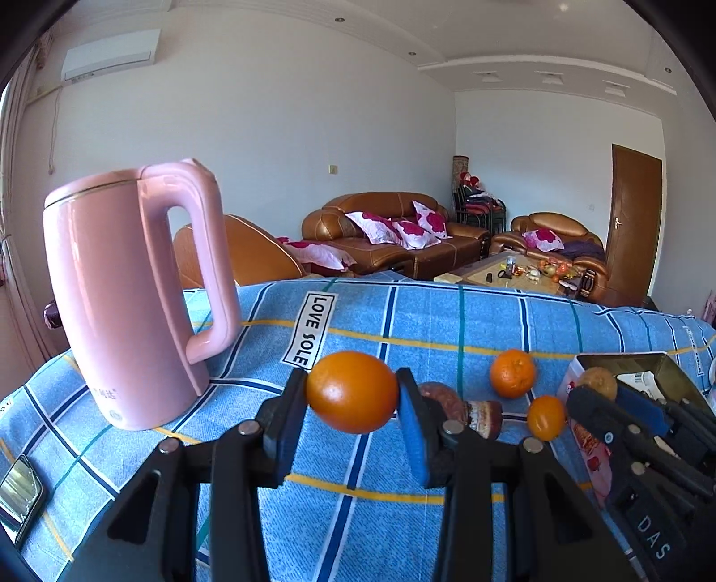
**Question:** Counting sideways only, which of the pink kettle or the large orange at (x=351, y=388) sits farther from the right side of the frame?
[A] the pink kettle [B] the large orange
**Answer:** A

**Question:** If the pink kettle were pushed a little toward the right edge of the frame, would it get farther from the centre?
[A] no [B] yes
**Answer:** A

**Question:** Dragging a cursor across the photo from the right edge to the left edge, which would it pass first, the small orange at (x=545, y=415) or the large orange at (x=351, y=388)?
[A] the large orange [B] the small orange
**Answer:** B

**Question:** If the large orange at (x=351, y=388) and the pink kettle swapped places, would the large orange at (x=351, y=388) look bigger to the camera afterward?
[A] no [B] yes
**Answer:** A

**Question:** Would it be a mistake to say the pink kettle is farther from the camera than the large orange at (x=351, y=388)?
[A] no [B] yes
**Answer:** A

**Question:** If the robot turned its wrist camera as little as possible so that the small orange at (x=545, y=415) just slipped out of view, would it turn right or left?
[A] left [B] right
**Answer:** A

